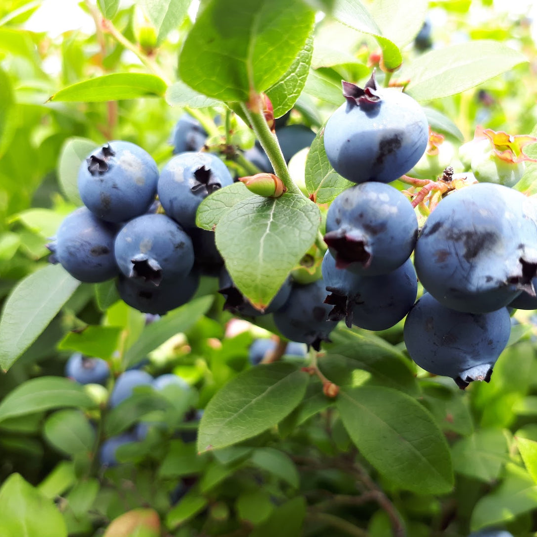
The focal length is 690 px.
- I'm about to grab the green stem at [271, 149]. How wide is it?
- 0.2 cm
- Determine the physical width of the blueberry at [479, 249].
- 1.8 cm
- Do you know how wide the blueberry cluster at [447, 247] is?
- 4.0 cm
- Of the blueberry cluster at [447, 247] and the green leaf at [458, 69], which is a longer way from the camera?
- the green leaf
